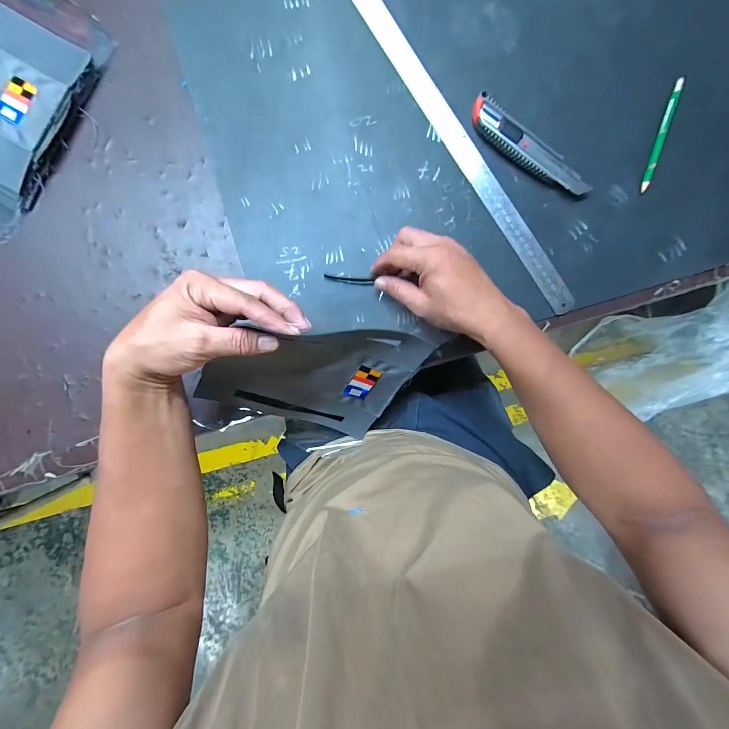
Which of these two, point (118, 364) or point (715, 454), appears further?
point (715, 454)

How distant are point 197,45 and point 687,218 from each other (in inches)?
24.28

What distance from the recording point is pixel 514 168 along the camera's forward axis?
0.384m

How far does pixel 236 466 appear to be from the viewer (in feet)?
3.873

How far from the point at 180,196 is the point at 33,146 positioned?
0.540ft

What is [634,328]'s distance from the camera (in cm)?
108.7

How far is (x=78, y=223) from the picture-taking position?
1.222ft

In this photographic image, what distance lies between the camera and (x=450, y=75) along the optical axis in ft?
1.240

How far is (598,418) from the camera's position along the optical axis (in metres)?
0.301

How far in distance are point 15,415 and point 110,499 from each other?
239 millimetres

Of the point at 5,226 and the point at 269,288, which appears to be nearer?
the point at 269,288

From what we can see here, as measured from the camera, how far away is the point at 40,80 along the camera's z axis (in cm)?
35.6

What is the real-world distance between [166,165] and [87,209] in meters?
0.105

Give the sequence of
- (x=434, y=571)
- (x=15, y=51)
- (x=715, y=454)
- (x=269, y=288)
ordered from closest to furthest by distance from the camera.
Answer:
1. (x=434, y=571)
2. (x=269, y=288)
3. (x=15, y=51)
4. (x=715, y=454)

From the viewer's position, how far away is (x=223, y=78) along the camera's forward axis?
376mm

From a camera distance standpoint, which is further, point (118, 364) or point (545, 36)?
point (545, 36)

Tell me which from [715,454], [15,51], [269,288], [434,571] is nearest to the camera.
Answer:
[434,571]

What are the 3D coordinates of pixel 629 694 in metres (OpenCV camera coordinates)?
(0.145, 0.180, 0.175)

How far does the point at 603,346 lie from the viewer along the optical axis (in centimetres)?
119.9

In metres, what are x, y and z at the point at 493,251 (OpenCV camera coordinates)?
(0.157, -0.138, 0.389)

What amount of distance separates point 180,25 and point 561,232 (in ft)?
1.667

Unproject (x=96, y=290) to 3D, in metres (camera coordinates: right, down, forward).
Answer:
(-0.317, -0.087, 0.378)

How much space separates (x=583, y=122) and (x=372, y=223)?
0.283 metres
